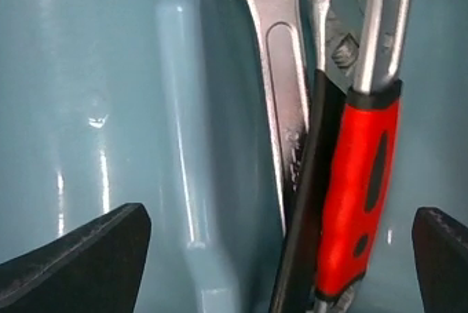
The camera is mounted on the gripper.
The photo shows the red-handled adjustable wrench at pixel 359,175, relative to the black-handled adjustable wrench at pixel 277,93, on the right.
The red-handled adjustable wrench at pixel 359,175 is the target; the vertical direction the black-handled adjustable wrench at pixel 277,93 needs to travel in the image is down.
